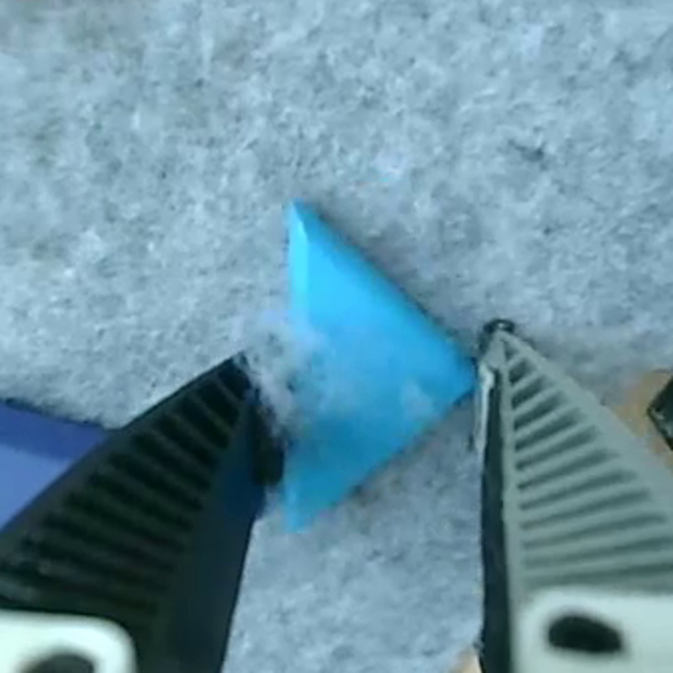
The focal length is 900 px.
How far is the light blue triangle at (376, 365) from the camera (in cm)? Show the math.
Actual size ≈ 2.3 cm
Edge pixels: (296, 364), (473, 367)
Size in pixels = √((473 - 296)² + (367 - 364)²) = 177 px
Depth = focal length × actual size / size in pixels = 900 × 2.3 / 177 = 11.7 cm
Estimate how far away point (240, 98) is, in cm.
10.1
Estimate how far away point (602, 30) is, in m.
0.102
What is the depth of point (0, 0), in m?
0.094
